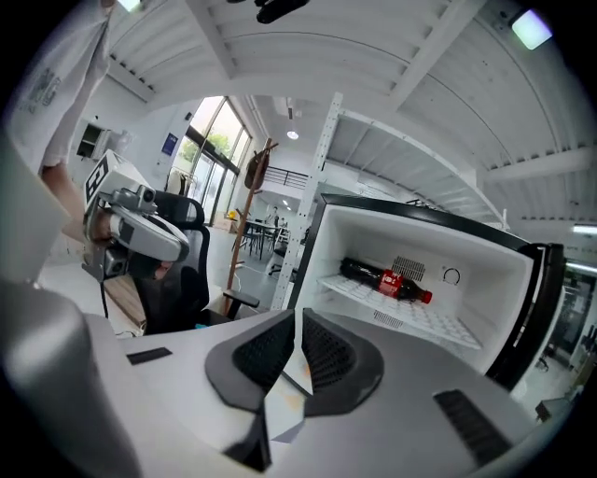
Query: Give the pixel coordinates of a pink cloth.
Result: I'd need a view that shows the pink cloth, and this one doesn't.
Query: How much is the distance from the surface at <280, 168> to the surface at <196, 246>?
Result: 20.6 feet.
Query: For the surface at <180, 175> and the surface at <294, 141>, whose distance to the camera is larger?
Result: The surface at <294, 141>.
